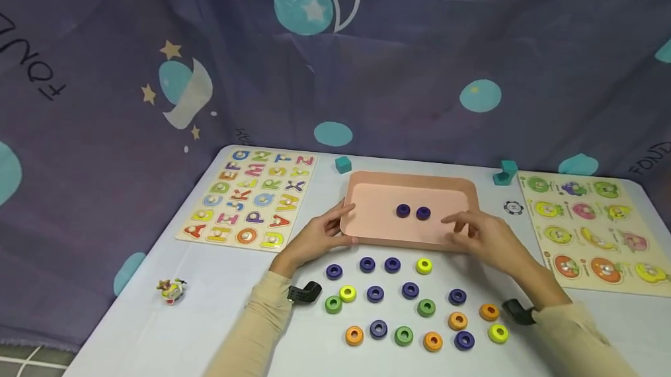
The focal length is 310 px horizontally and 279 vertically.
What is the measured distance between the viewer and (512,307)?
0.449 meters

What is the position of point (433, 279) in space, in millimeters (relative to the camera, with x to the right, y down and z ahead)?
(174, 179, 539)

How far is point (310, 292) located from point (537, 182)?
21.69 inches

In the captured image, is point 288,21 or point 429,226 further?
point 429,226

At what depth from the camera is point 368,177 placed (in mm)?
706

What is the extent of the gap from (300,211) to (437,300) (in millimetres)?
328

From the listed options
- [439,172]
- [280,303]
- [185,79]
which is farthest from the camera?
[439,172]

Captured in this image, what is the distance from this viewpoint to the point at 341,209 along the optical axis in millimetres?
604

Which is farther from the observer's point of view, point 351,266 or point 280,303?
point 351,266

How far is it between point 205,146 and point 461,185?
2.024 ft

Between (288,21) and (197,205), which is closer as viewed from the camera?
(288,21)

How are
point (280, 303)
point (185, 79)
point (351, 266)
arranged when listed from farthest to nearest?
point (185, 79) → point (351, 266) → point (280, 303)

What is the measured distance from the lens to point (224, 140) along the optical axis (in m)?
0.815

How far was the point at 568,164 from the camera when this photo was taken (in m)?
0.670

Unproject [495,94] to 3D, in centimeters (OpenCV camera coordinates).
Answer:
(29.8, -19.6, 55.9)

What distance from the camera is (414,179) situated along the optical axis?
70.5 centimetres

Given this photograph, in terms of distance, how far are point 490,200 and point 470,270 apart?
19.2cm

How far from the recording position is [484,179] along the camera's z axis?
69.0cm

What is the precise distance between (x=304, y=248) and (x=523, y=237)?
0.421 m

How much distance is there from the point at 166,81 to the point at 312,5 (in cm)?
32.3

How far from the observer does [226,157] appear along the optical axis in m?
0.789

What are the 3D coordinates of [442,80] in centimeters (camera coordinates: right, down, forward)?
(19.6, -22.1, 55.3)

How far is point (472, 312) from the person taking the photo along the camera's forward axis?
1.612 feet
